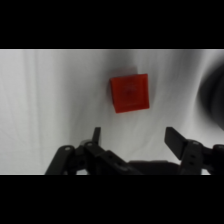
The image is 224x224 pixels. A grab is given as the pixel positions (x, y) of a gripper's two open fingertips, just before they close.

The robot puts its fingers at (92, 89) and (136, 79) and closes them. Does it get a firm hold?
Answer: No

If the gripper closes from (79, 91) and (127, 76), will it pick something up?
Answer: No

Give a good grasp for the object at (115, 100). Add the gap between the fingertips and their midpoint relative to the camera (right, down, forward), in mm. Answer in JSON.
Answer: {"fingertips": [[106, 95], [149, 89]], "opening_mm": 77, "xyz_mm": [27, -37, 213]}

